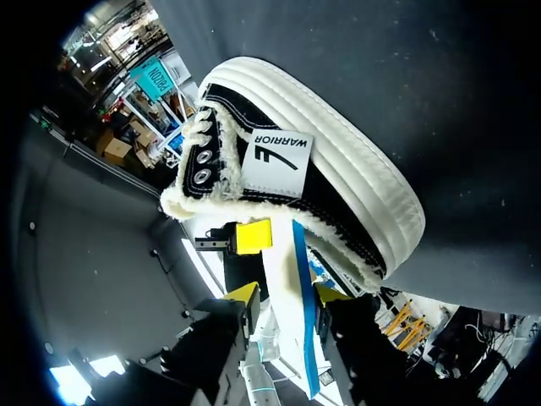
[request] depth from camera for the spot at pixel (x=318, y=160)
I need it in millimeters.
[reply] 84 mm or so.
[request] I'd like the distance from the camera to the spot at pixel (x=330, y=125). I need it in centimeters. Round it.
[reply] The depth is 8 cm.
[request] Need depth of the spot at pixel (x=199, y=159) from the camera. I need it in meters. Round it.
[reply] About 0.10 m from the camera.
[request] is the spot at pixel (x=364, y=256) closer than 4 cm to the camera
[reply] No.
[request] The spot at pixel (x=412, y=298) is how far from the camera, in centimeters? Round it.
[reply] The spot at pixel (x=412, y=298) sits about 199 cm away.
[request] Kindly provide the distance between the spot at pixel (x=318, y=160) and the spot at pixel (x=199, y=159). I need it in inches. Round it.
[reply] Best guess: 3 in.
